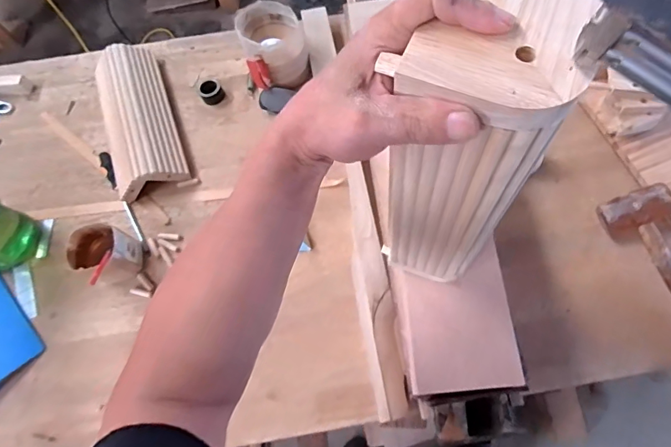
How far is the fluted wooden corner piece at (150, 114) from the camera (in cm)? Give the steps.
Edge pixels: (117, 44), (155, 181)
Physical size ≈ 27.6 cm
Apparent size = √((155 − 117)² + (181 − 44)²) = 142 px
Focal length ≈ 440 px
Depth = focal length × physical size / apparent size = 440 × 27.6 / 142 = 85.5 cm
